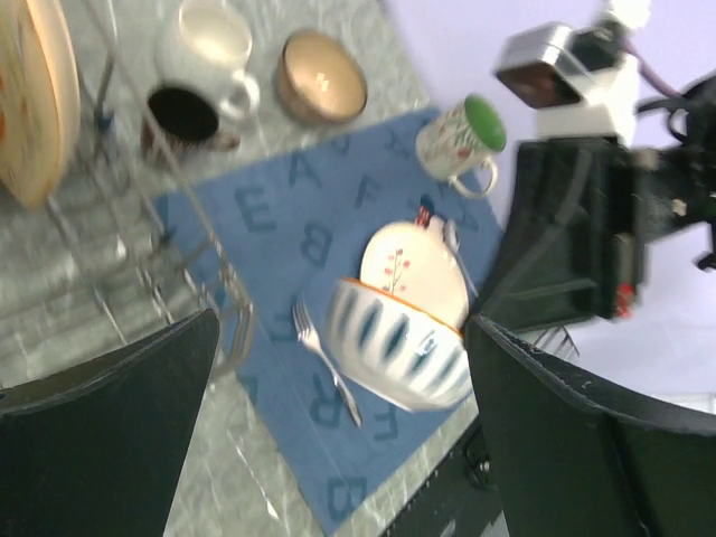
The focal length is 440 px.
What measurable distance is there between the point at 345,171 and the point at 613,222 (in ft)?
1.426

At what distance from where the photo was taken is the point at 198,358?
0.134 m

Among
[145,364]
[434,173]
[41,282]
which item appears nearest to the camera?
[145,364]

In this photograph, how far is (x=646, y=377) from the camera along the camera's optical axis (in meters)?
0.804

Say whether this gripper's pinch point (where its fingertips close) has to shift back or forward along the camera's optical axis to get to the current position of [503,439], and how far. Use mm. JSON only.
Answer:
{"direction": "back", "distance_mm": 40}

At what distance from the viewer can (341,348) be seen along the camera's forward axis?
259mm

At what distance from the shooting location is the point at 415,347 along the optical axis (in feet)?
0.779

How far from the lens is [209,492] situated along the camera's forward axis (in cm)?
41.5

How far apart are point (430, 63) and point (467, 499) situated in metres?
0.742

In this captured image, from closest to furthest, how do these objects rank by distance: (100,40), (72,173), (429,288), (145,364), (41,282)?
(145,364), (41,282), (72,173), (100,40), (429,288)

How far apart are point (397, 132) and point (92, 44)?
43.5 cm

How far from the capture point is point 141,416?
100 mm

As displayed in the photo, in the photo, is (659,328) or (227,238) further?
(659,328)

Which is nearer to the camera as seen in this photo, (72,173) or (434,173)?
(72,173)

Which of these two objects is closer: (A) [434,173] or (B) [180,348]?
(B) [180,348]

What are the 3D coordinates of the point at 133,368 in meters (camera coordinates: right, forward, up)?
(-0.050, 0.097, -0.022)

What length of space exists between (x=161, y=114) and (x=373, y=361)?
0.334 meters

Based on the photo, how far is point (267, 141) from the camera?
56.5 cm

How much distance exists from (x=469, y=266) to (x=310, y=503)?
1.450 feet

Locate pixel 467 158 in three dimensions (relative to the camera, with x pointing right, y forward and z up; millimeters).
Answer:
(175, 693, 179)

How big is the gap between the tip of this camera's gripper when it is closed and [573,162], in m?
0.158

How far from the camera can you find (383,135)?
69.6cm

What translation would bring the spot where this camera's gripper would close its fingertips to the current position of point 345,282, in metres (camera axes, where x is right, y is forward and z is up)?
(-0.001, 0.118, 0.011)

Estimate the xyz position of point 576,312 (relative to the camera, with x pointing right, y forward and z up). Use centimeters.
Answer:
(12.8, 25.3, -2.4)

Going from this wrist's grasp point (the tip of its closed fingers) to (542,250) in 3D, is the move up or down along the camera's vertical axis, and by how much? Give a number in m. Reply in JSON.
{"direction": "up", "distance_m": 0.029}

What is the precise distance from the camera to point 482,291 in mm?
245

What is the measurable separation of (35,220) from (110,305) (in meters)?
0.099
